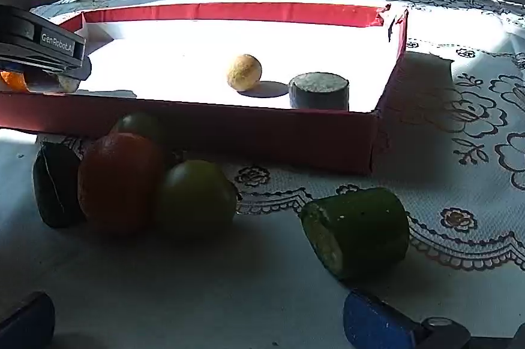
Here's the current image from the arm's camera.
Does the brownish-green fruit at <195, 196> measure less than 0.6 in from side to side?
No.
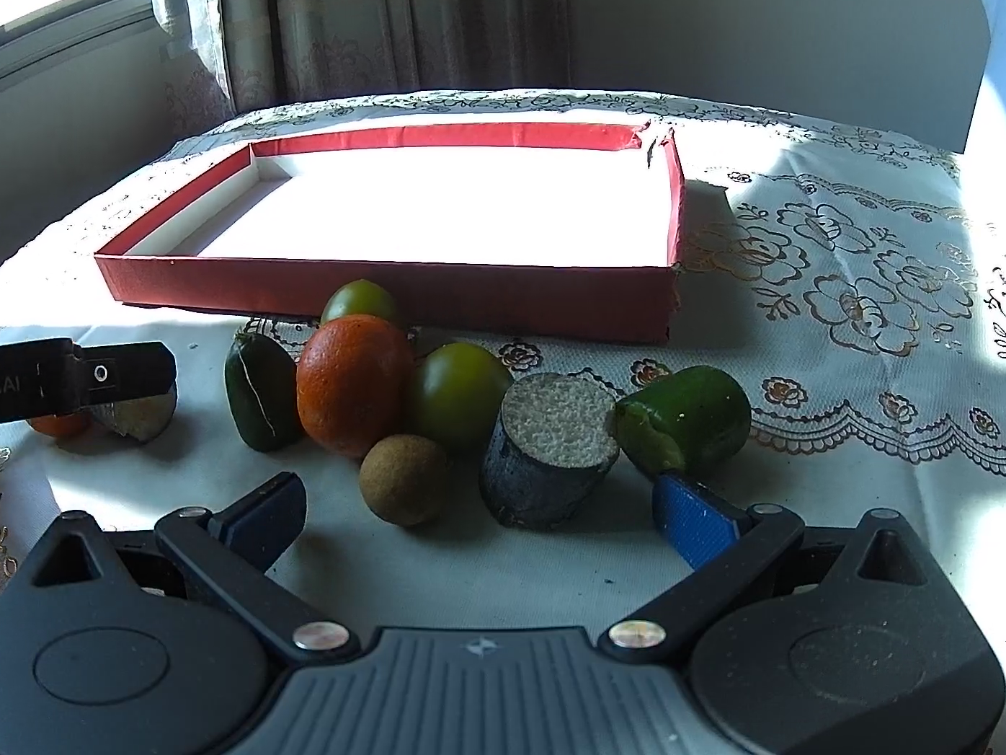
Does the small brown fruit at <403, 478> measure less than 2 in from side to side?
Yes.
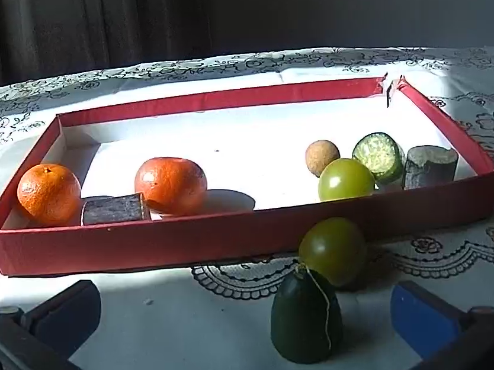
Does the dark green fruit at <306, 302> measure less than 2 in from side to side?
Yes.
